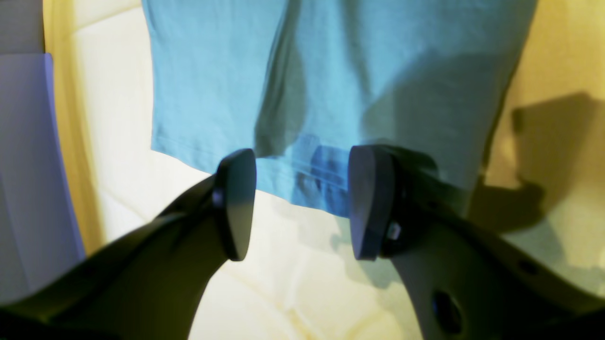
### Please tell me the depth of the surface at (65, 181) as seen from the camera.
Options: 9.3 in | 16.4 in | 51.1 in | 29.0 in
16.4 in

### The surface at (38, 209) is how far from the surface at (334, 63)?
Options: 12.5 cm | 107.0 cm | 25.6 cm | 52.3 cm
52.3 cm

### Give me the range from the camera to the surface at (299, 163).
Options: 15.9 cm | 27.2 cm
15.9 cm

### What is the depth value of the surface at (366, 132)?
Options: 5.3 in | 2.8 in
5.3 in

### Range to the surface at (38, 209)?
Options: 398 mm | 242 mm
398 mm

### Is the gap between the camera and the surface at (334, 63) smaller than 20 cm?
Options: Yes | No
Yes

